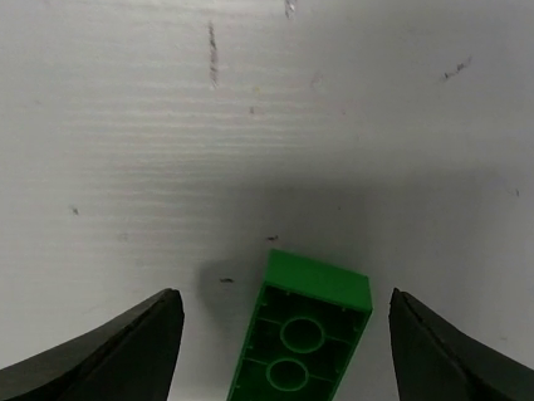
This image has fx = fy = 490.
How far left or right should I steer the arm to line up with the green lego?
0.4 inches right
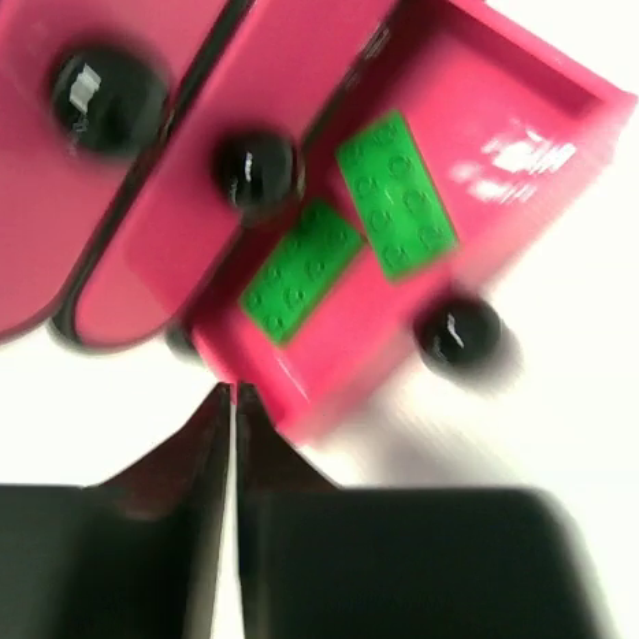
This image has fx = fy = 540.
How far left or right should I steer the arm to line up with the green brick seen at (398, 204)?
2.5 inches right
